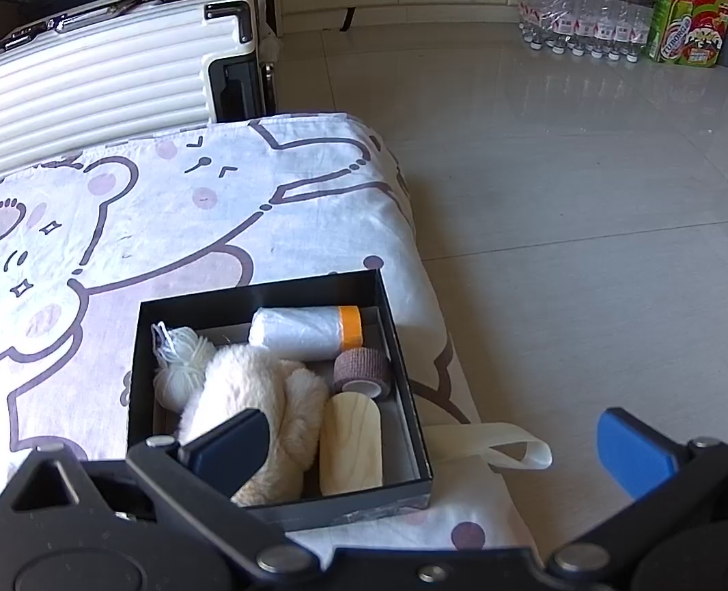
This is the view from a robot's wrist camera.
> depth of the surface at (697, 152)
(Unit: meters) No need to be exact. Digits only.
0.94
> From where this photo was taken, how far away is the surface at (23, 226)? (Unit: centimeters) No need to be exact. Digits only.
58
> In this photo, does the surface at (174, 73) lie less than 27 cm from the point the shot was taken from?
no
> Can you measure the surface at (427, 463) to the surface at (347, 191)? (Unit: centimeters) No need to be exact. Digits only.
36
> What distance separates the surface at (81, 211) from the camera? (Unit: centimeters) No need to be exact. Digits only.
58
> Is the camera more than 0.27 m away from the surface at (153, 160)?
yes
